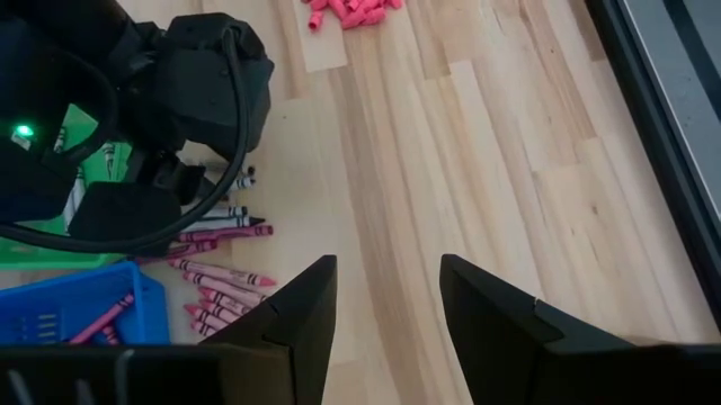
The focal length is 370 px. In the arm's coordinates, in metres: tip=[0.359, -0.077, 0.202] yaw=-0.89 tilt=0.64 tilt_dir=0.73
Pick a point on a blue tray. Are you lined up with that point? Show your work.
Blue tray: pixel (51, 307)
Where the gripper would land if lowered vertically: (377, 294)
Error right in the image ≈ -0.265 m
Error up in the image ≈ -0.013 m
Image right, in the arm's axes = (cos(yaw), sin(yaw)) = (cos(-0.89), sin(-0.89)) = (0.629, -0.777)
Image up, in the arm's axes = (-sin(yaw), cos(yaw)) = (0.777, 0.629)
Move = error right × image right + error up × image up = -0.265 × (0.629, -0.777) + (-0.013) × (0.777, 0.629) = (-0.177, 0.198) m
New position = tip + move = (0.359, -0.077) + (-0.177, 0.198) = (0.182, 0.121) m
Distance to move = √((-0.177)² + 0.198²) = 0.266 m
Lined up (within 0.02 m)? 0.266 ≥ 0.02, so no
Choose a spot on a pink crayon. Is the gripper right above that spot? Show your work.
Pink crayon: pixel (106, 318)
Where the gripper would land if lowered vertically: (377, 294)
Error right in the image ≈ -0.217 m
Error up in the image ≈ -0.021 m
Image right, in the arm's axes = (cos(yaw), sin(yaw)) = (cos(-0.89), sin(-0.89)) = (0.629, -0.777)
Image up, in the arm's axes = (-sin(yaw), cos(yaw)) = (0.777, 0.629)
Move = error right × image right + error up × image up = -0.217 × (0.629, -0.777) + (-0.021) × (0.777, 0.629) = (-0.153, 0.155) m
New position = tip + move = (0.359, -0.077) + (-0.153, 0.155) = (0.206, 0.078) m
Distance to move = √((-0.153)² + 0.155²) = 0.218 m
Lined up (within 0.02 m)? 0.218 ≥ 0.02, so no
